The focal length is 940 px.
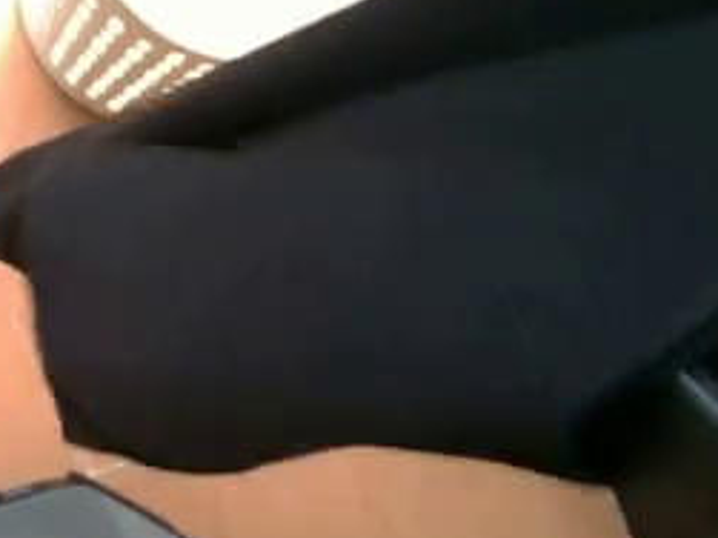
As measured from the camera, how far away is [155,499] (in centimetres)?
113.9

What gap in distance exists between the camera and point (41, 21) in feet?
3.418

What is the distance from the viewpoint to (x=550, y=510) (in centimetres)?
148.0

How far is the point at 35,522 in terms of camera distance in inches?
32.45

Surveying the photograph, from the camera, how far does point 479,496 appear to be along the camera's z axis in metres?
1.410

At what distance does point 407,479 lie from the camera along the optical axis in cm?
134.9

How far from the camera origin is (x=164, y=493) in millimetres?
1145

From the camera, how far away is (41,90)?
1.129 metres

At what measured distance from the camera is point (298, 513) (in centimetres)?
124.3
